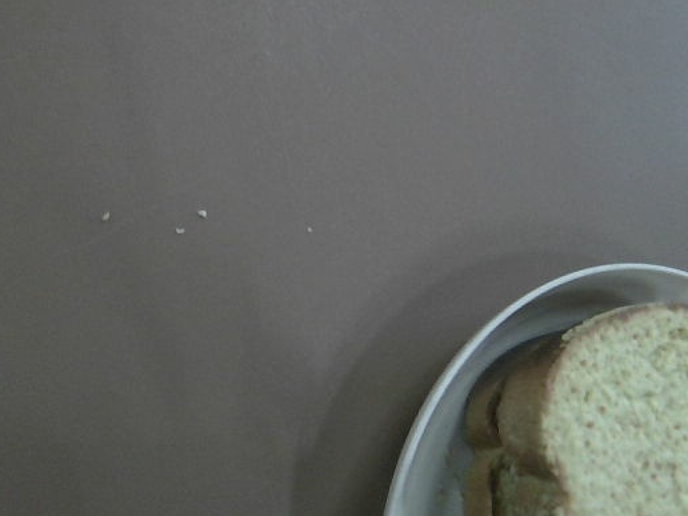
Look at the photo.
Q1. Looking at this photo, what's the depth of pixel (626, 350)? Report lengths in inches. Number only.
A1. 6.8

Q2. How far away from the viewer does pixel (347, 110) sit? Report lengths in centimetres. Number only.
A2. 19.4

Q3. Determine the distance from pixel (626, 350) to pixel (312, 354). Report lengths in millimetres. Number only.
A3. 87

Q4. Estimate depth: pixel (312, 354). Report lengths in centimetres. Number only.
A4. 18.1

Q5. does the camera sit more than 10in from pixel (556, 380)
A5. No.

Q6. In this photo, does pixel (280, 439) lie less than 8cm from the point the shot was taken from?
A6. No.

